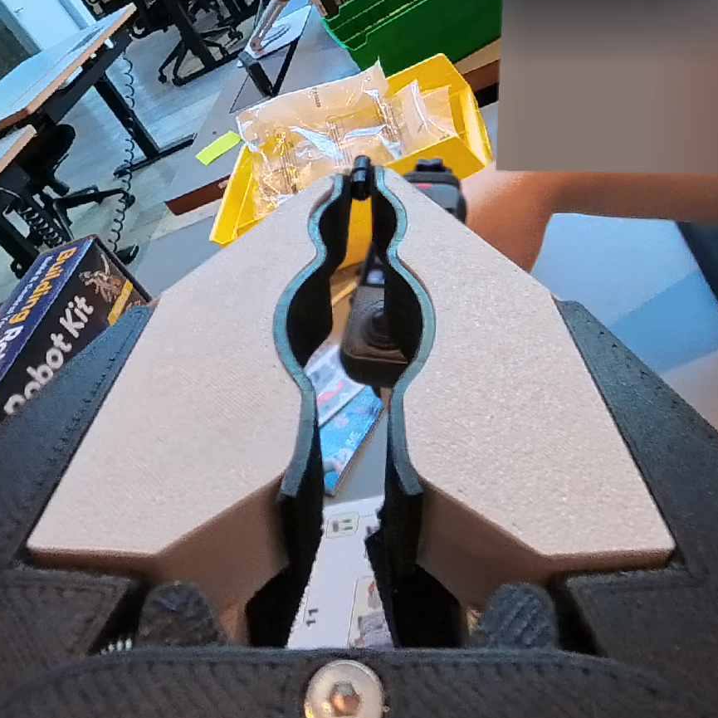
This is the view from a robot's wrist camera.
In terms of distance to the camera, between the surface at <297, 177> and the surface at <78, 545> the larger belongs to the surface at <297, 177>.
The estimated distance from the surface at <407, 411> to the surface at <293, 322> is 24 millimetres.
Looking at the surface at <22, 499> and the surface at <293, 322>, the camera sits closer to the surface at <22, 499>.
